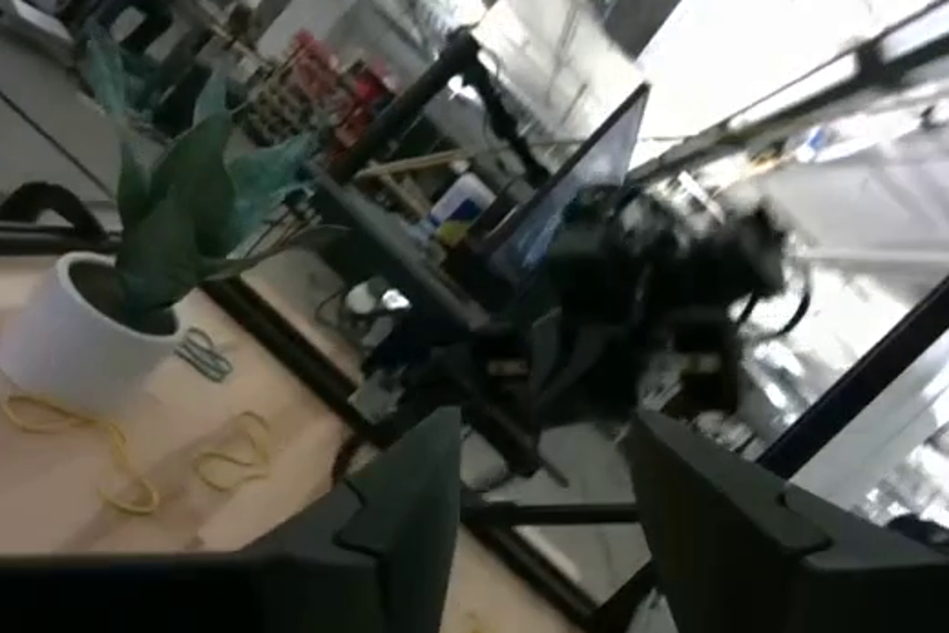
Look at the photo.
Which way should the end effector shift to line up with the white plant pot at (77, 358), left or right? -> Left.
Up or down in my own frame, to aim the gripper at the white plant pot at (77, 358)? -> Down.
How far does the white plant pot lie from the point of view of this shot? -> 38.9 centimeters.
